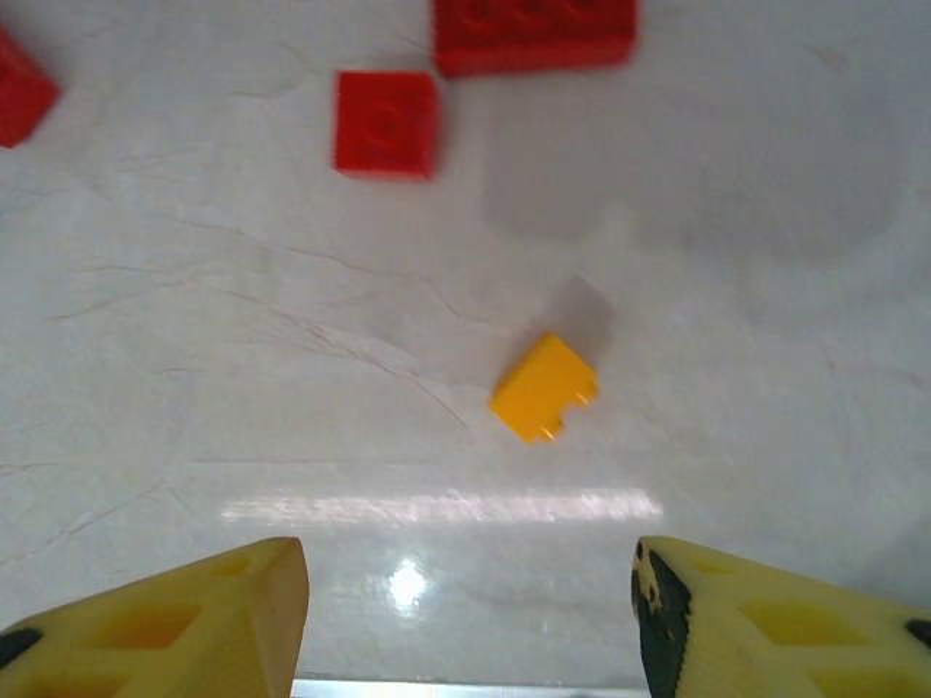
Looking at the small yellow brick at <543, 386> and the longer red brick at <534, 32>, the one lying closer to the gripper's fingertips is the small yellow brick.
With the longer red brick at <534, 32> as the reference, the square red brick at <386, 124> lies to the left in the picture.
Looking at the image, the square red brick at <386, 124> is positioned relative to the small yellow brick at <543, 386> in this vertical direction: up.
